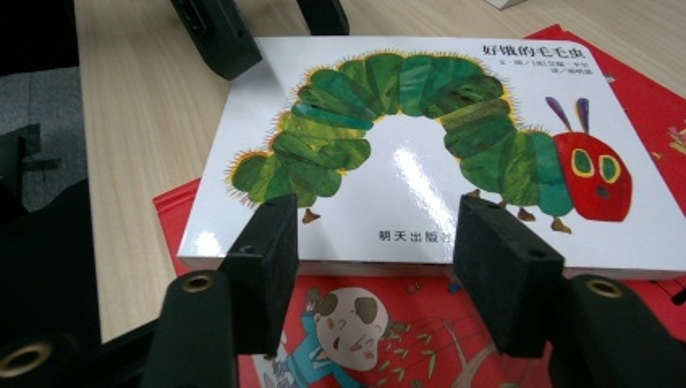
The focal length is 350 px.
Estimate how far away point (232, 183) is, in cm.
13.0
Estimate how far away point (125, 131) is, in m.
0.190
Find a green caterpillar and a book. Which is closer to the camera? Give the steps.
Green caterpillar: pixel (439, 86), depth ~ 16.5 cm
Book: pixel (379, 207), depth ~ 13.3 cm
Depths: 13.3 < 16.5
Answer: book
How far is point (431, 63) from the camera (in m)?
0.174
